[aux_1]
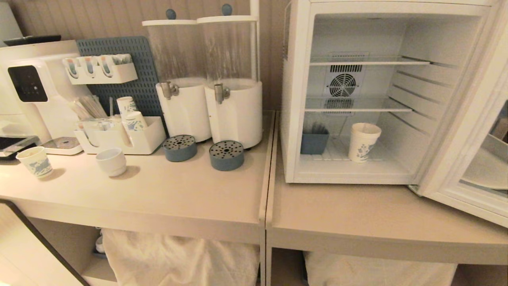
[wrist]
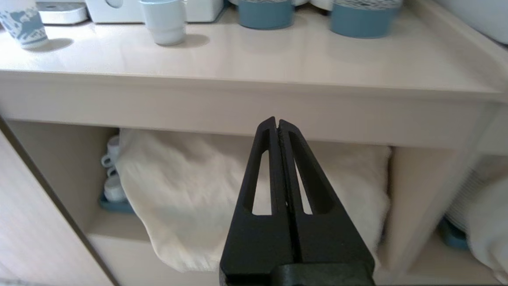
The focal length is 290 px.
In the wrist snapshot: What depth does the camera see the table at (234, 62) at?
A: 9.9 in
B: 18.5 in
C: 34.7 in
B
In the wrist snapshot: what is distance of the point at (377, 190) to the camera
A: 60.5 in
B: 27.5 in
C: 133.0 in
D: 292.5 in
B
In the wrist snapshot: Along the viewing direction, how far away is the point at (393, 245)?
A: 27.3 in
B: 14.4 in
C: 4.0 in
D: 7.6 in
A
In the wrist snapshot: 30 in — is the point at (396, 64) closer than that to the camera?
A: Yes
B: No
A
